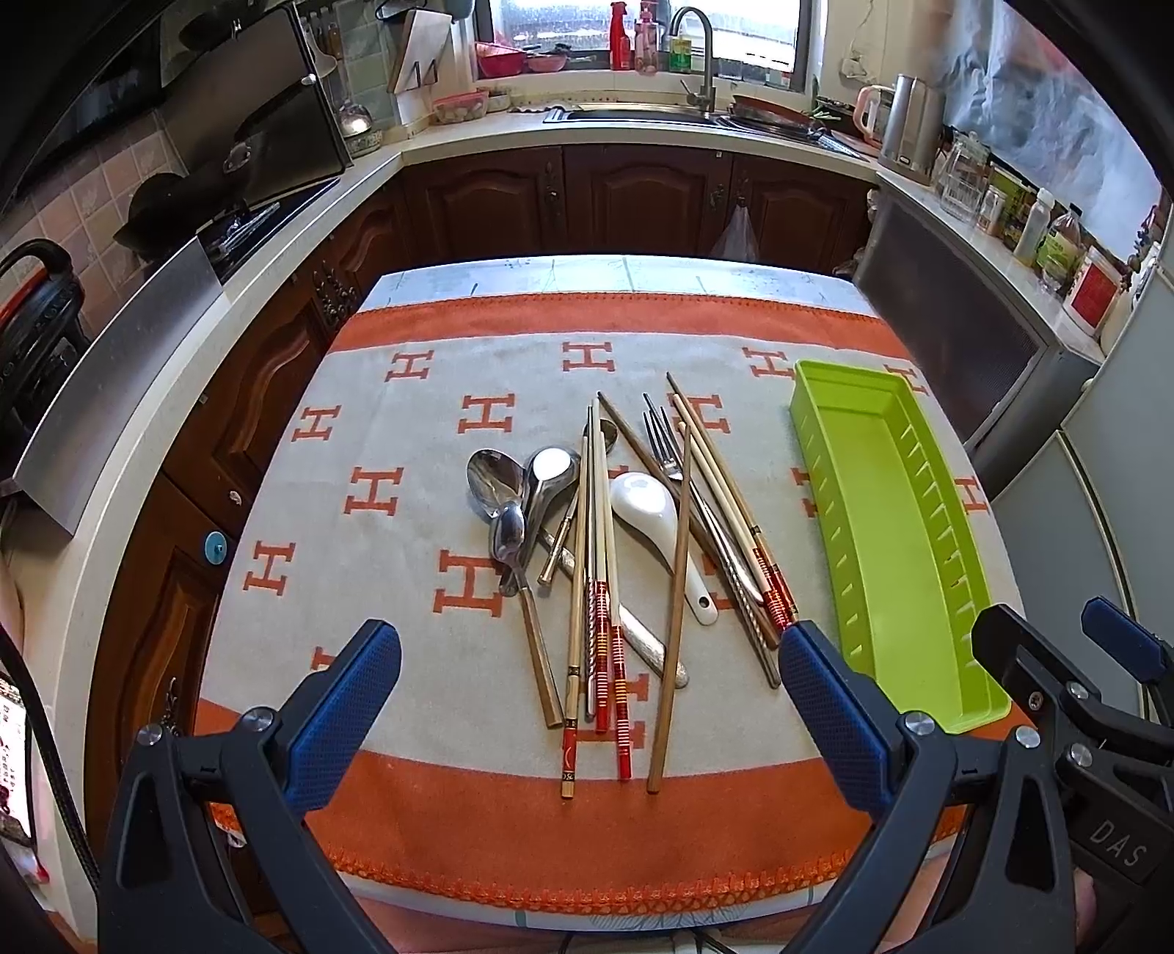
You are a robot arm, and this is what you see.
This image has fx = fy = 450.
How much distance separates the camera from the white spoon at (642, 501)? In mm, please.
297 mm

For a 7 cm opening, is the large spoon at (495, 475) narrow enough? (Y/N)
Y

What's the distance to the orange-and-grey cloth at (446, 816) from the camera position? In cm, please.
20.2 cm

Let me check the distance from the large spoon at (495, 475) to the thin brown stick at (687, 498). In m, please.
0.133 m

